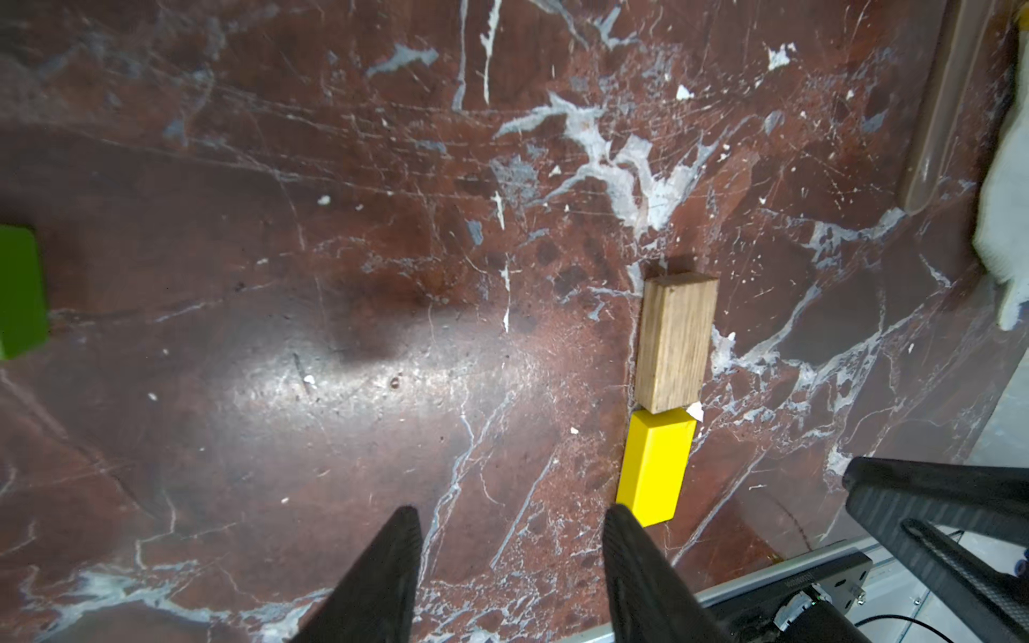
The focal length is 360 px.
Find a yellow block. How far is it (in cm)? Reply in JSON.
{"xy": [659, 443], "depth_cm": 17.9}
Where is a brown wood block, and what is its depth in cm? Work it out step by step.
Position in the image: (680, 298)
Edge pixels: (668, 409), (682, 274)
Span in pixels = sqrt((682 - 668)**2 + (409 - 274)**2) = 136 px
Real span ~ 6.1 cm
Distance = focal length * real span / span in pixels = 360 * 6.1 / 136 = 16.1 cm
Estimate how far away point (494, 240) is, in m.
0.136
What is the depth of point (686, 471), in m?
0.219
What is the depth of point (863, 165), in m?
0.190
